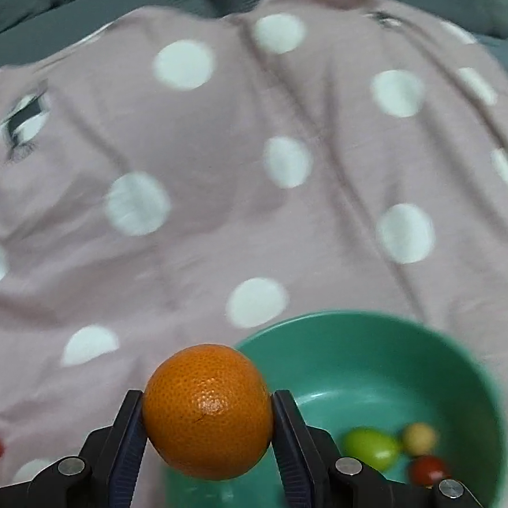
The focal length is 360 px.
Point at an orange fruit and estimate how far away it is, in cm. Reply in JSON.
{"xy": [206, 400], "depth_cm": 10.3}
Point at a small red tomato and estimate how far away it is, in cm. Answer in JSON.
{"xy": [428, 470], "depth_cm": 18.7}
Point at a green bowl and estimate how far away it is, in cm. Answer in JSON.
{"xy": [354, 369], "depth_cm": 26.7}
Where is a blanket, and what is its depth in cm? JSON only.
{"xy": [148, 191], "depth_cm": 37.5}
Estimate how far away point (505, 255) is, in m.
0.287
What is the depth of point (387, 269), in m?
0.364
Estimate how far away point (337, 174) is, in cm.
39.5
